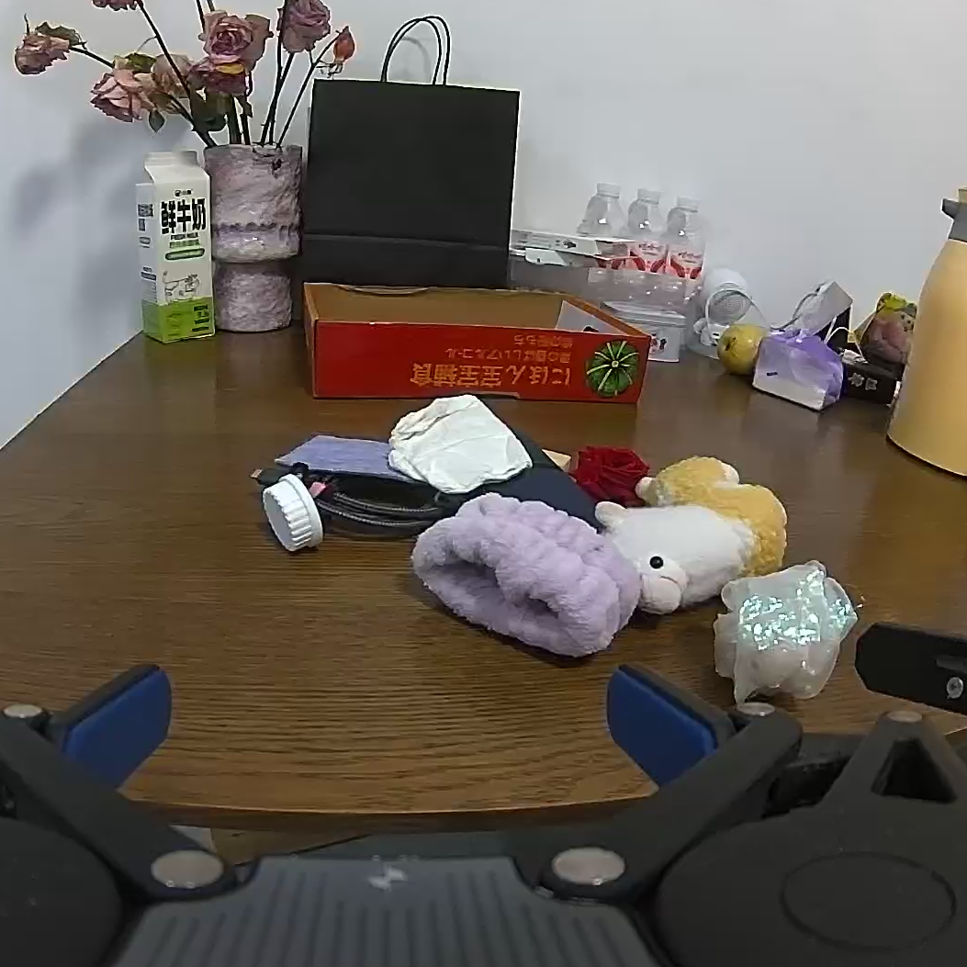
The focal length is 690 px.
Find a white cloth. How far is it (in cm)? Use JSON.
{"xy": [451, 445], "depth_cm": 41.4}
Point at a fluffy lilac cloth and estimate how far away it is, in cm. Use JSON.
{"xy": [522, 569], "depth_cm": 28.2}
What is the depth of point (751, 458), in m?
0.547
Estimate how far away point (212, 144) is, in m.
0.739
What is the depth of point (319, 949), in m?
0.048
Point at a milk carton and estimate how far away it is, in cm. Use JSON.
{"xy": [175, 263], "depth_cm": 74.6}
